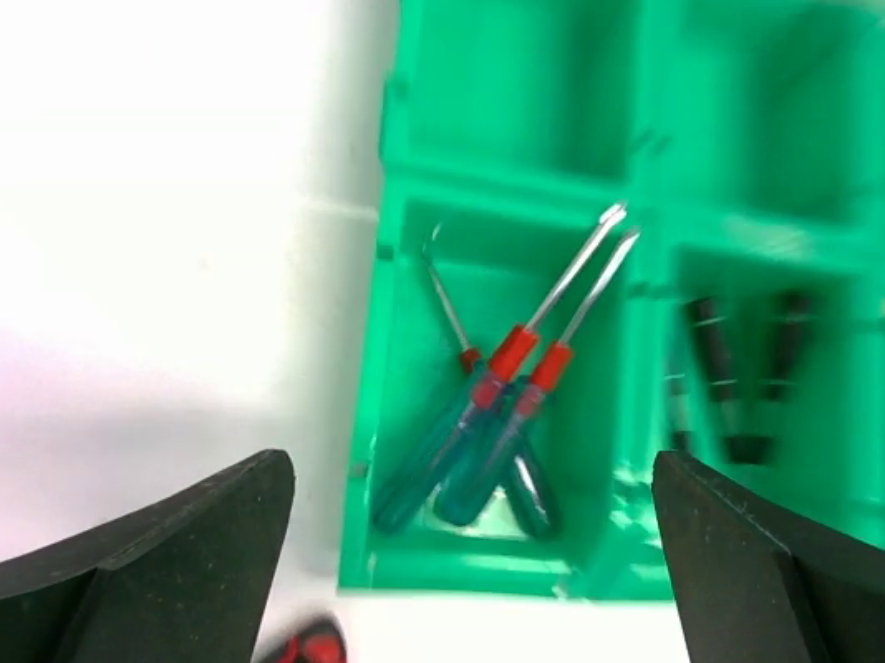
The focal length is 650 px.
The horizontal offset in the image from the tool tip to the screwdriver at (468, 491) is 0.3 inches left.
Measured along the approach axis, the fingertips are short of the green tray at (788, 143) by 10.5 inches.
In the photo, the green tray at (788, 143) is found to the right of the gripper.
